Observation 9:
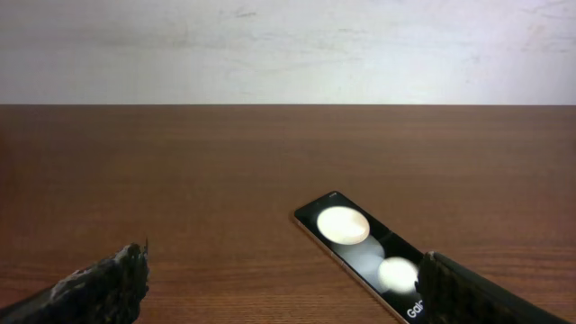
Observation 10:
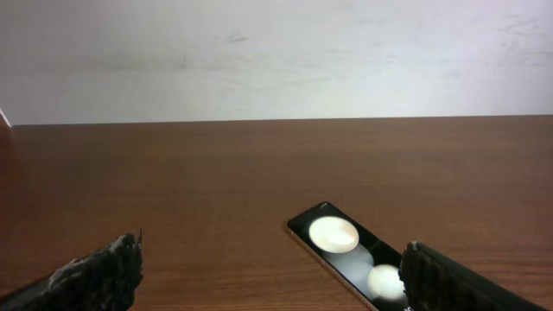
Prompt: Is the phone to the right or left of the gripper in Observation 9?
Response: right

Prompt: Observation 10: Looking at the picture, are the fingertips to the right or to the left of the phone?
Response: left

